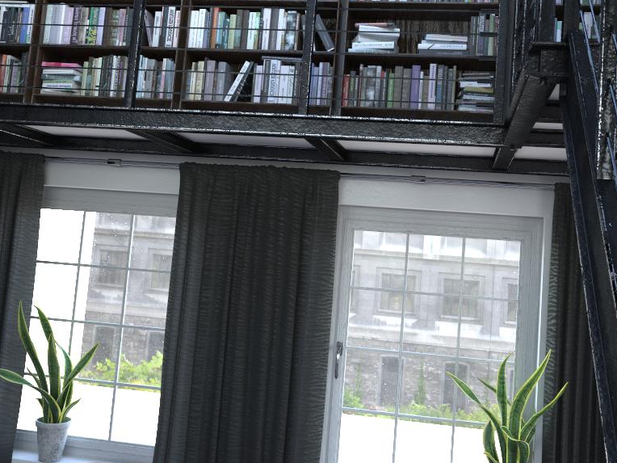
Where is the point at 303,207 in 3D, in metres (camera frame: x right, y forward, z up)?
(-0.03, 3.99, 0.14)

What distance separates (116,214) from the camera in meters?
4.48

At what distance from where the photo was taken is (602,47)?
51.7 inches

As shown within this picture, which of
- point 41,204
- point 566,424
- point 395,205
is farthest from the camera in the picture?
point 41,204

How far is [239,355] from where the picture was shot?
4000 millimetres

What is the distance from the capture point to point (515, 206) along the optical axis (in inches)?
152

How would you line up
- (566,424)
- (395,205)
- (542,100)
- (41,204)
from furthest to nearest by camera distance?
(41,204), (395,205), (566,424), (542,100)

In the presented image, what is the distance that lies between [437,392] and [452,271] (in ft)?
2.23

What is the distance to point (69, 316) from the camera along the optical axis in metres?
4.52

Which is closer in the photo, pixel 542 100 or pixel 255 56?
pixel 542 100

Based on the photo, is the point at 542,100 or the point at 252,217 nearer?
the point at 542,100

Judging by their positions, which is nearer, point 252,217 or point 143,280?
point 252,217

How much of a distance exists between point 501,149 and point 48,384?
3093 mm

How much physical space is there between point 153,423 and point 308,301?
1.26m

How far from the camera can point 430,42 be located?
3738 millimetres

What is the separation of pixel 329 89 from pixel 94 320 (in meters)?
2.04

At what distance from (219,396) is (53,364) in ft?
3.19

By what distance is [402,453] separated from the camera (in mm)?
4065

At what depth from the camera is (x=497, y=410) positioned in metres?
3.97

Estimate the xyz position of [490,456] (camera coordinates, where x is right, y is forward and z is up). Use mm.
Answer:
(957, 3803, -1175)

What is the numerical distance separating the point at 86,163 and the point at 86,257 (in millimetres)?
583

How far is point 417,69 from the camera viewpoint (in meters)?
3.73

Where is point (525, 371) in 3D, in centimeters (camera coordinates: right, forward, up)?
(119, 393, -76)
